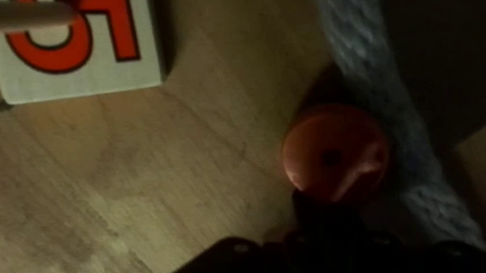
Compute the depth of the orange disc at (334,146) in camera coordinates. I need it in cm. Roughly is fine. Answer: 14 centimetres
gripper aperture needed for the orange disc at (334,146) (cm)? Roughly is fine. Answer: 3 centimetres
